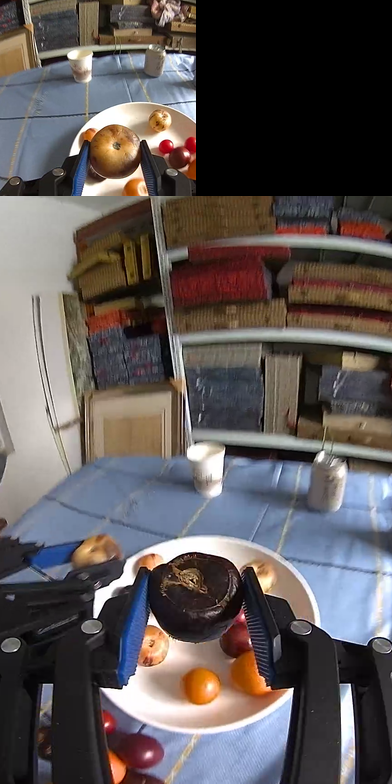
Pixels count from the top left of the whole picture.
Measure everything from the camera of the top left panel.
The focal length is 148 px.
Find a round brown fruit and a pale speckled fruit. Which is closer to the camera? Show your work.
Round brown fruit: at (115, 151), depth ≈ 10.2 cm
Pale speckled fruit: at (159, 120), depth ≈ 26.3 cm
Depths: 10.2 < 26.3
Closer: round brown fruit
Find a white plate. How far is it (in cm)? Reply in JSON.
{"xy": [135, 110], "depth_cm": 30.6}
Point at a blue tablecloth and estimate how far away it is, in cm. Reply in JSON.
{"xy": [20, 103], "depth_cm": 35.9}
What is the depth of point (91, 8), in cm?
99.6
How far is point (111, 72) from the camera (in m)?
0.470
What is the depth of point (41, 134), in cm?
28.7
